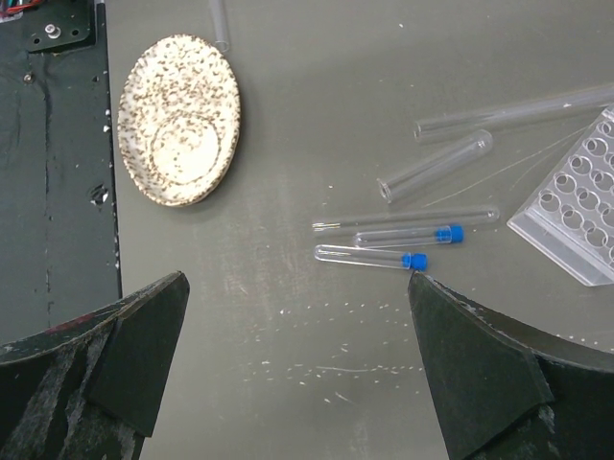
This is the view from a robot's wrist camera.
1. If an object sitting exactly at the photo's centre swapped places with the speckled plate at pixel (179, 105), which way would the speckled plate at pixel (179, 105) move, left or right?
right
2. The speckled plate at pixel (179, 105) would end up on which side, right or left, if the picture were turned through 360°?
left
3. From the middle of the image, which direction, left or right, should a sideways sweep go so that it meets the long thin tube at pixel (486, 213) on its way to the border?
right
